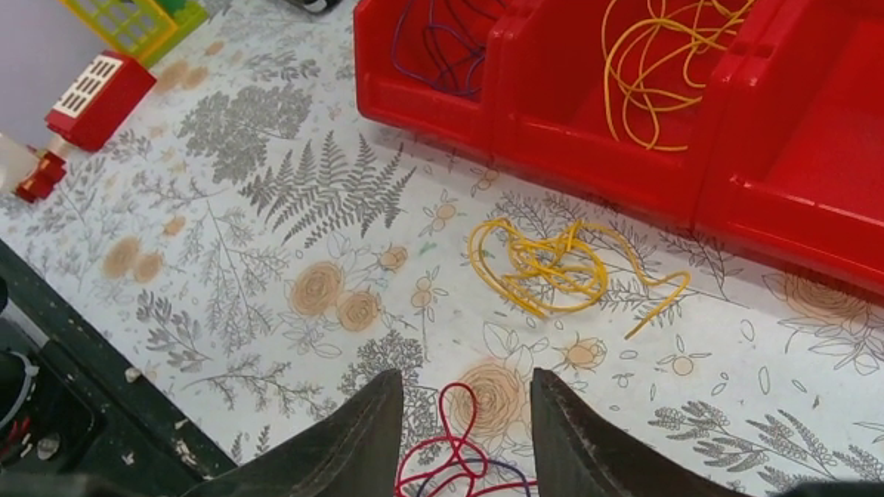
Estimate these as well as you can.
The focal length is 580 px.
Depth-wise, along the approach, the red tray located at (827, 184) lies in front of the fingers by 14.6cm.
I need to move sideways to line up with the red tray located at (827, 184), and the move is 17.4cm to the right.
